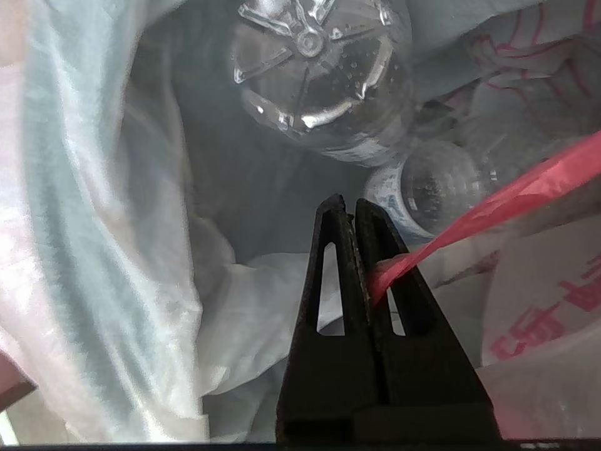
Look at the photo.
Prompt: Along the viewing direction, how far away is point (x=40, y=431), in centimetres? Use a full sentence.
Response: The range from the camera to point (x=40, y=431) is 71.7 cm.

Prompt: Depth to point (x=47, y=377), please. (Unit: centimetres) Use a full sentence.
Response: Point (x=47, y=377) has a depth from the camera of 41.6 cm.

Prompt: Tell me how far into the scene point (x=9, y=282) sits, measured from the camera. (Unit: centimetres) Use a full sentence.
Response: Along the camera's viewing axis, point (x=9, y=282) is 36.9 cm out.

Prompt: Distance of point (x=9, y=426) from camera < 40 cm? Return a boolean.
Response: false

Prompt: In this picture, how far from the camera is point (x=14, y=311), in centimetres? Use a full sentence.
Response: The depth of point (x=14, y=311) is 38.5 cm.

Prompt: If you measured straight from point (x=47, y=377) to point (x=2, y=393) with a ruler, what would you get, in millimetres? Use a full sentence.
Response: The vector from point (x=47, y=377) to point (x=2, y=393) has a length of 248 mm.

